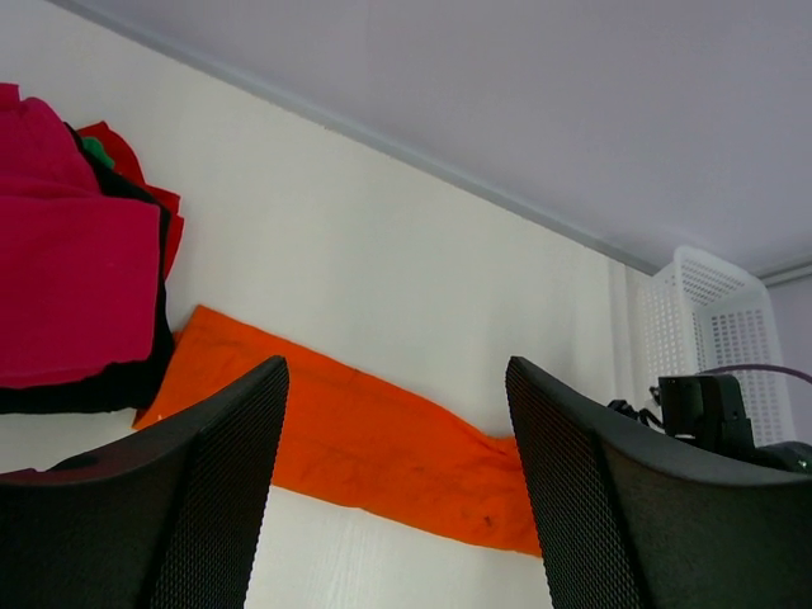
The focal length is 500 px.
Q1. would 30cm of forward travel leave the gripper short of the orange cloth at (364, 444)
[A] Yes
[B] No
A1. B

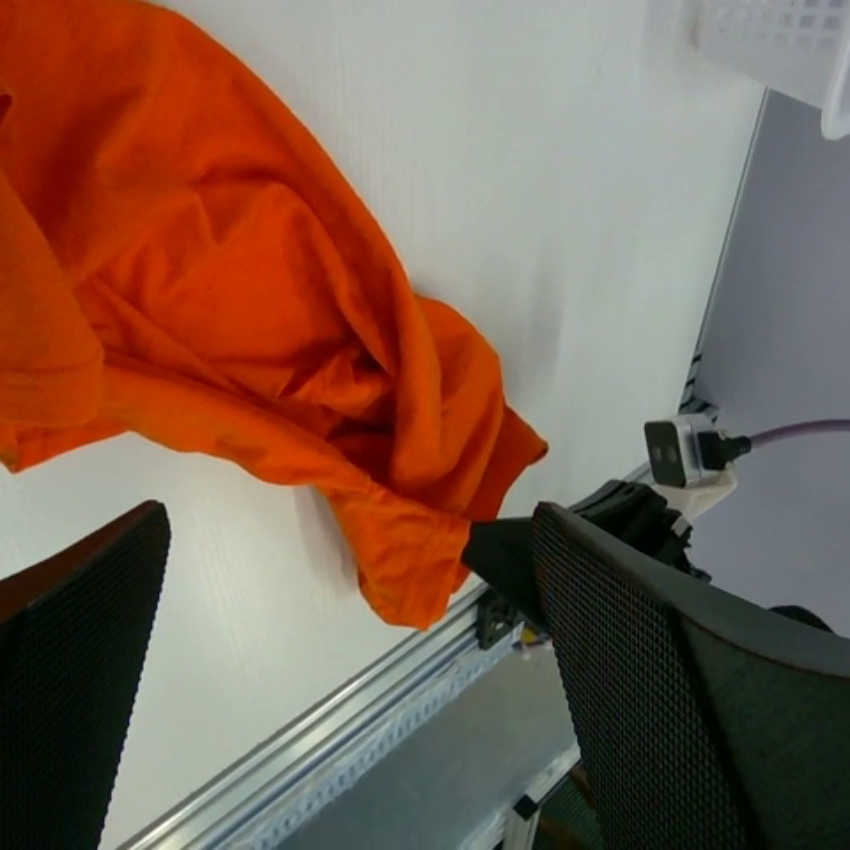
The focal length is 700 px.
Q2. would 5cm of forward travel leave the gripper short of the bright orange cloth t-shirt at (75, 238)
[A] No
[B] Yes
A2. B

